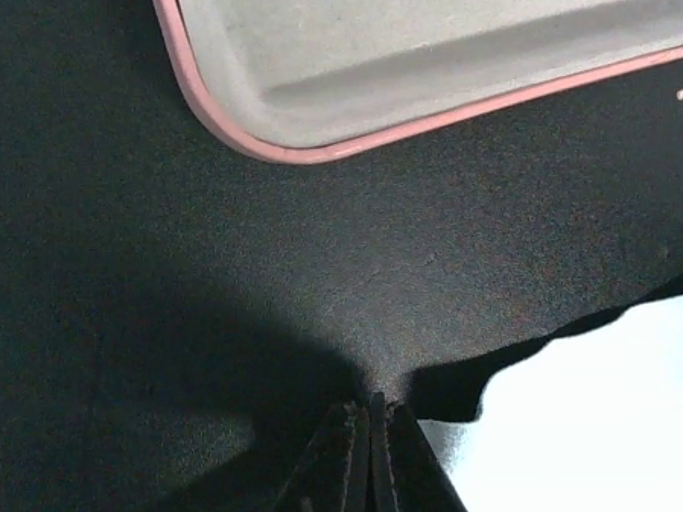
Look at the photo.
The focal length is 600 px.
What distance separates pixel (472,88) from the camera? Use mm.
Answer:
Approximately 85 millimeters.
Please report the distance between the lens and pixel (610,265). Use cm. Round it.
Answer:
About 11 centimeters from the camera.
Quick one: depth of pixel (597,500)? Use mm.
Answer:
Pixel (597,500) sits about 120 millimeters away.
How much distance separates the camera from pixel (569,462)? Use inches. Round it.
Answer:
Somewhere near 5 inches.
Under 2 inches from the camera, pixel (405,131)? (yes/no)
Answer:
No.
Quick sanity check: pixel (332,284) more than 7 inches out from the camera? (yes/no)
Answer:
No.
